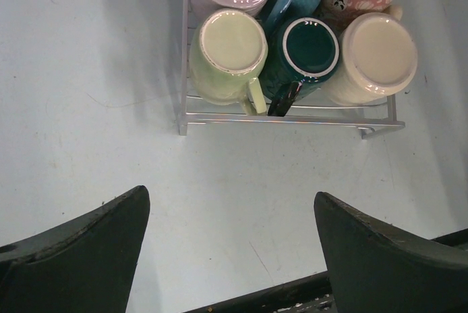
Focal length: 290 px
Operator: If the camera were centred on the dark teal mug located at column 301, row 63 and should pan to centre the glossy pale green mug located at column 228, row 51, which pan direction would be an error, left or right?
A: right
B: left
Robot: A
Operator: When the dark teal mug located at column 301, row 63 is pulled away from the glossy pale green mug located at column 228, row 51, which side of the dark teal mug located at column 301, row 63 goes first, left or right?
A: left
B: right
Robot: B
